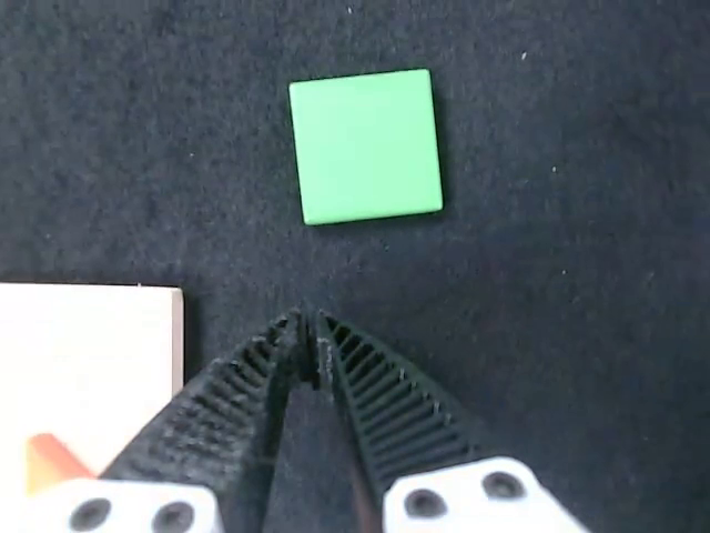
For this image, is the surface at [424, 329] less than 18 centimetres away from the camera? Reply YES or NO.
YES
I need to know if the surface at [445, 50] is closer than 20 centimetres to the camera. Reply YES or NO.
YES
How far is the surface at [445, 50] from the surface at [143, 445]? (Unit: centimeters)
11.9
